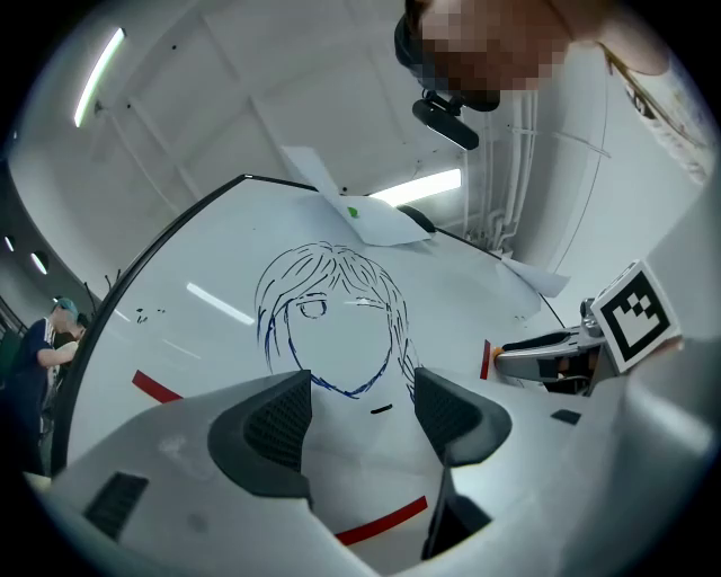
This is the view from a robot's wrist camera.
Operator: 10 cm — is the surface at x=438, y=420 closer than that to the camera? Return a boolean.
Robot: True
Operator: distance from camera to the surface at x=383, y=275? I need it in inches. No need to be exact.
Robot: 9
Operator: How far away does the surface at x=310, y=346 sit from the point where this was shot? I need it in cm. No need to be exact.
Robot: 12
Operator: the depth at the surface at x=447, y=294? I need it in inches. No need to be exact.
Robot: 10
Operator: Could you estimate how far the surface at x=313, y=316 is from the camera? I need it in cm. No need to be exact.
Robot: 14
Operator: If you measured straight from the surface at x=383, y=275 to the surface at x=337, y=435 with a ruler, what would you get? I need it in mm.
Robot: 177
